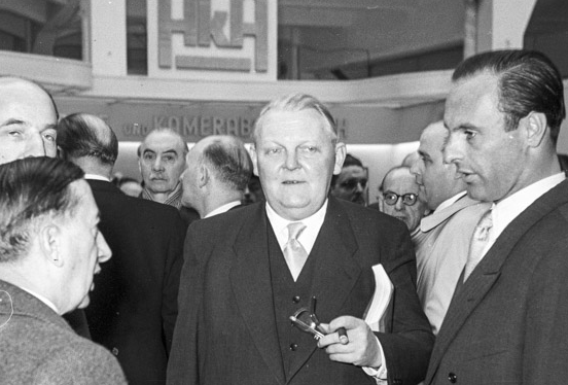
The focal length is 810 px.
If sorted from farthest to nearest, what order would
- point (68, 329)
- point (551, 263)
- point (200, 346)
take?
point (200, 346), point (551, 263), point (68, 329)

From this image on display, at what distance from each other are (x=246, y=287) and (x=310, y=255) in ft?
0.67

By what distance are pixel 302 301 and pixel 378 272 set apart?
0.27 metres

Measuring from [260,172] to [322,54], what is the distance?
59.3 ft

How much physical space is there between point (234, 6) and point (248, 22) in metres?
0.32

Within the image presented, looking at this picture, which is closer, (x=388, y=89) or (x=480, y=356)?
(x=480, y=356)

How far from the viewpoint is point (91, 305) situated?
2.92m

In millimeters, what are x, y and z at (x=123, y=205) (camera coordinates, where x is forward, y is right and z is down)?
(3196, -630, 51)

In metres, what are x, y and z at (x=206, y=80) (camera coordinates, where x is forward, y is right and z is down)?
(12.47, -1.19, -1.71)

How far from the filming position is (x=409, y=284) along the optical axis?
2324 millimetres

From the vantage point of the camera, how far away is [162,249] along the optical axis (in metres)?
3.23

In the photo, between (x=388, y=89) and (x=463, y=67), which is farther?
(x=388, y=89)

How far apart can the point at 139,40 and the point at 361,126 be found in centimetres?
845

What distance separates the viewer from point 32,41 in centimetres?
1867

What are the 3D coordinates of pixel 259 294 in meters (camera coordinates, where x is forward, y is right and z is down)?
(2.26, -0.07, 0.29)

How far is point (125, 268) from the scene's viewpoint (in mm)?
3146

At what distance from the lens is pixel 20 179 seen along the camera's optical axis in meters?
1.42

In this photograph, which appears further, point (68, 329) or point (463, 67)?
point (463, 67)

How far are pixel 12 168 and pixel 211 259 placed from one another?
3.26ft

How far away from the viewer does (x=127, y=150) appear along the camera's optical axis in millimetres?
12873

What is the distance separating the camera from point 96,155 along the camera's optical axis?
3351 mm

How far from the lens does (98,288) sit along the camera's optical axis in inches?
116

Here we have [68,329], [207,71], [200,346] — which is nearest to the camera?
[68,329]
